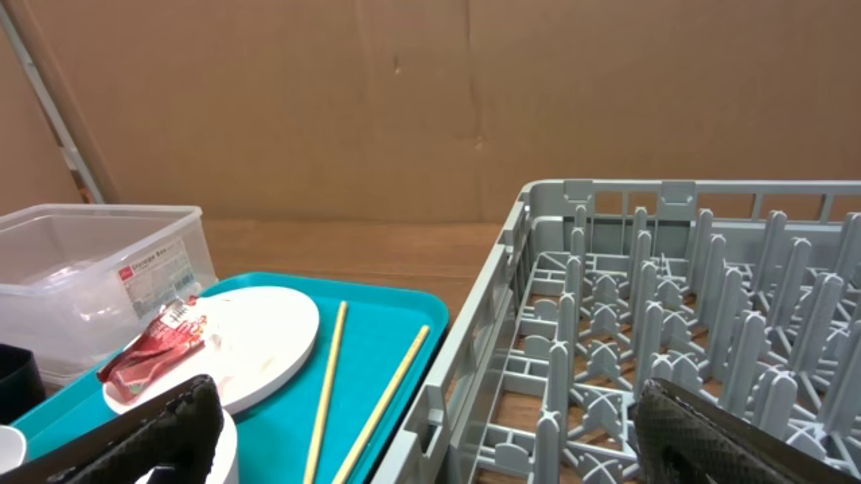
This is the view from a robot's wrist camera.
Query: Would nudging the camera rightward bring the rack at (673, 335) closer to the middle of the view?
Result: yes
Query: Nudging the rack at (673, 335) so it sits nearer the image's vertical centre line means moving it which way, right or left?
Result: left
